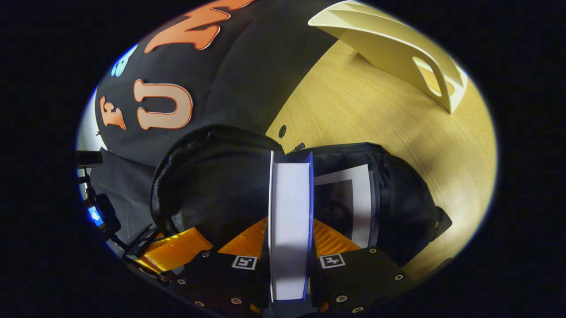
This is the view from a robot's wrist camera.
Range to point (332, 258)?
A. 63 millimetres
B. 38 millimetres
A
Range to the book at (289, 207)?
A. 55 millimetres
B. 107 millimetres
B
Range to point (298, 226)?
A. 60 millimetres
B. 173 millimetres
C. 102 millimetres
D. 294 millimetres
C
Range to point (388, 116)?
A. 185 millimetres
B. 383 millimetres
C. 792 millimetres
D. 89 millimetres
A
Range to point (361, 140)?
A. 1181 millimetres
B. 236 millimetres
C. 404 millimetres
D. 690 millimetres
B
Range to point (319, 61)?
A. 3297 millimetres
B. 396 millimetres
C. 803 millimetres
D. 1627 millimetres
B
